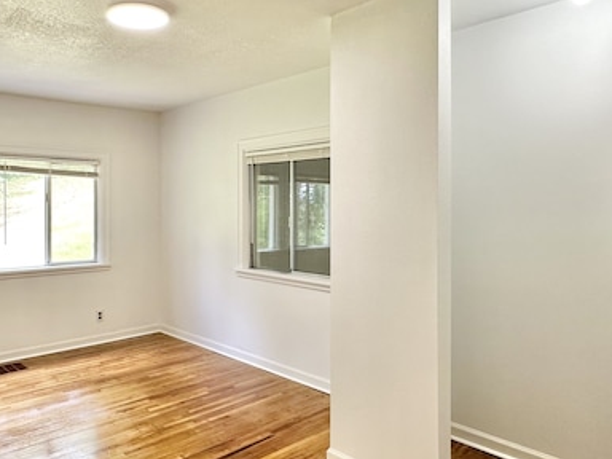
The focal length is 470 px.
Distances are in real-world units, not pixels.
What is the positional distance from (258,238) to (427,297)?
2.30 m

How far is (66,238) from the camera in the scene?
4.64m

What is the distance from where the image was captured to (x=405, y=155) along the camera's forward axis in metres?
2.41

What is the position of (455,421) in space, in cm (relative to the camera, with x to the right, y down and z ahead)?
(91, 121, 323)

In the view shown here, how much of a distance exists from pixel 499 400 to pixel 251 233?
236 centimetres

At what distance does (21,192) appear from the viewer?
166 inches

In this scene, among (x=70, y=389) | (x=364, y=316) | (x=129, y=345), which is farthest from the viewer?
(x=129, y=345)

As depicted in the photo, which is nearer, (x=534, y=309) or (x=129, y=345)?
(x=534, y=309)

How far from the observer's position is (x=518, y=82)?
2.89 meters

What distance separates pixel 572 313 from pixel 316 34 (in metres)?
2.17

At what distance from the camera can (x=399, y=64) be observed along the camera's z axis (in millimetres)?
2420

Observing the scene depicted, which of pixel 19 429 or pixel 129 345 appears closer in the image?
pixel 19 429

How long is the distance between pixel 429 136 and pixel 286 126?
1.93 metres

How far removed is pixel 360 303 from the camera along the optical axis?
2.64 metres

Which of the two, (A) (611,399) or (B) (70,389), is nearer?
(A) (611,399)

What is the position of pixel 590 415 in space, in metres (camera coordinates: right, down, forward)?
(1.43, 0.95, 2.75)

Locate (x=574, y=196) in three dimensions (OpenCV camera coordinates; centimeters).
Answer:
(139, -19, 275)

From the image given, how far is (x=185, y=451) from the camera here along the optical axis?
9.18ft

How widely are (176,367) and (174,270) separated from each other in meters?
1.35

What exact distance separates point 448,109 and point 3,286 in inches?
163

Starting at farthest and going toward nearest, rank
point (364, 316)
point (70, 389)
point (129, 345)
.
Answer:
point (129, 345), point (70, 389), point (364, 316)

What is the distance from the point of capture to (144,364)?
426cm

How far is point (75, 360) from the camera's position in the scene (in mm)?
4243
